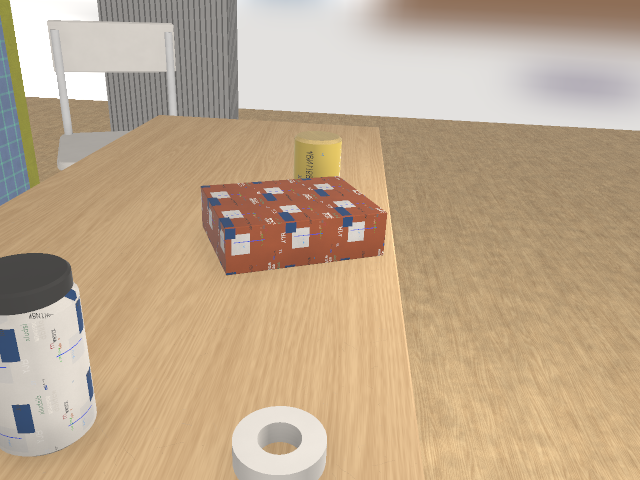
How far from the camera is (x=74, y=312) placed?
0.379m

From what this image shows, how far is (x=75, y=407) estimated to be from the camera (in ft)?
1.298

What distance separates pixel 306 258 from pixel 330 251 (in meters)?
0.032

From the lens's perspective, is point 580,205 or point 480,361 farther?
point 580,205

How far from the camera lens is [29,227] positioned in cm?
76.8

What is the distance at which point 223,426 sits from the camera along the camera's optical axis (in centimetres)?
43.2

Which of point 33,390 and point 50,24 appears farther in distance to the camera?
point 50,24

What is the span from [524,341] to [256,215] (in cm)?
133.2

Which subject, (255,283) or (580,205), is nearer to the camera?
(255,283)

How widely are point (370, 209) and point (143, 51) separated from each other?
1.634 meters

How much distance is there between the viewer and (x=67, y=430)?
395 mm

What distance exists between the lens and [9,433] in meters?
0.381

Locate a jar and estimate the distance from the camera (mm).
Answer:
(42,357), 364 mm

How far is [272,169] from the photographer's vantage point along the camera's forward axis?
107.2cm

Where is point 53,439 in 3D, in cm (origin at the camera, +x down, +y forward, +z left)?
(13.9, 39.0, 18.6)

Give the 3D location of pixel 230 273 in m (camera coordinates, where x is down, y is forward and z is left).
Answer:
(0.040, 0.662, 0.106)

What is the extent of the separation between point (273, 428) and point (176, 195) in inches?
22.82

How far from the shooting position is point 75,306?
14.95 inches
